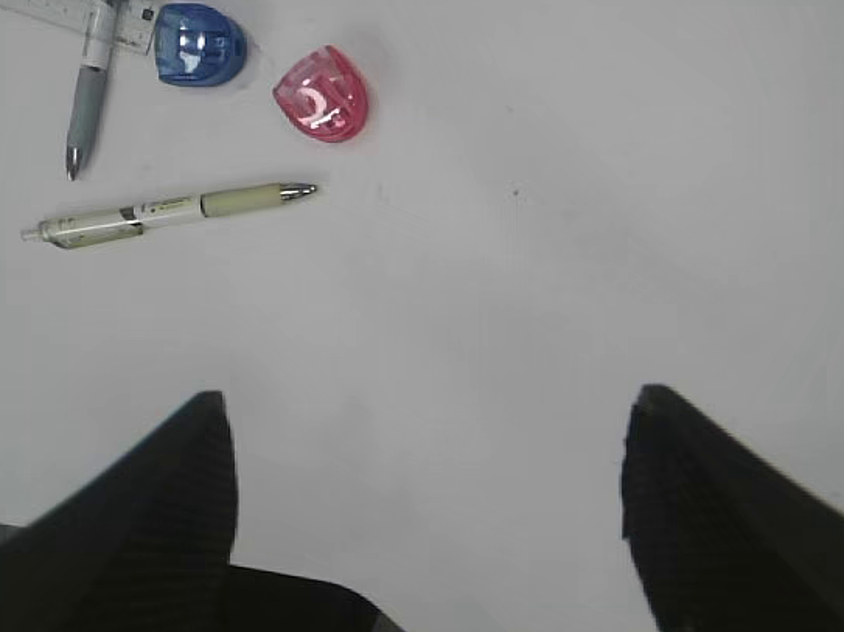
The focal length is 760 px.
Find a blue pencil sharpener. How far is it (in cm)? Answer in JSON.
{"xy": [199, 42], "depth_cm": 35.3}
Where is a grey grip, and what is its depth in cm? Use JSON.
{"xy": [89, 100], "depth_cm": 37.0}
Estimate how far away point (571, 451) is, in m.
0.356
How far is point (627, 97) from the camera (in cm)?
34.6
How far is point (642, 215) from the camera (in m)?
0.347
